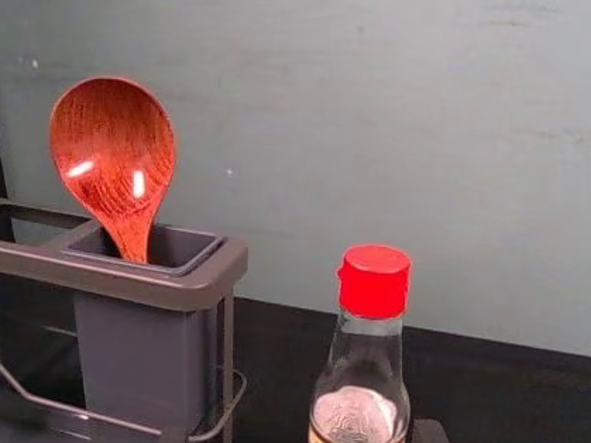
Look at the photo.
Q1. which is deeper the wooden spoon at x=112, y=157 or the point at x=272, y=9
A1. point at x=272, y=9

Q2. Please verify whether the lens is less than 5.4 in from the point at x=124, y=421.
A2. no

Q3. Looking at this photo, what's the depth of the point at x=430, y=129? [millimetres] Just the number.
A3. 751

